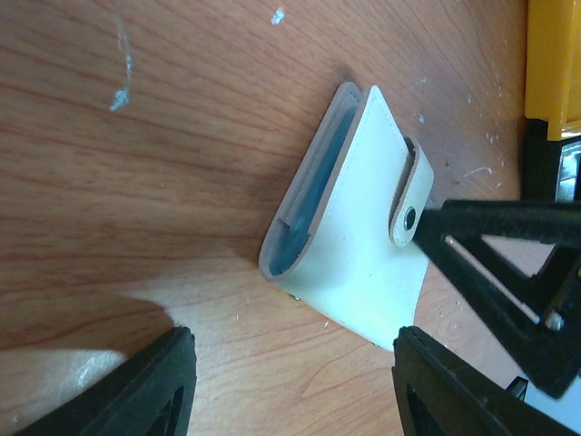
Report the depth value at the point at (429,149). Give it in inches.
7.6 in

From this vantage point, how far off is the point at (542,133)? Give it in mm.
314 mm

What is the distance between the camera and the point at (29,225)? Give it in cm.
6.8 cm

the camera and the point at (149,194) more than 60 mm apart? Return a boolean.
true

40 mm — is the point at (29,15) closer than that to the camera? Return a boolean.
false

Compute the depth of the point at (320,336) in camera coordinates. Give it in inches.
5.7 in

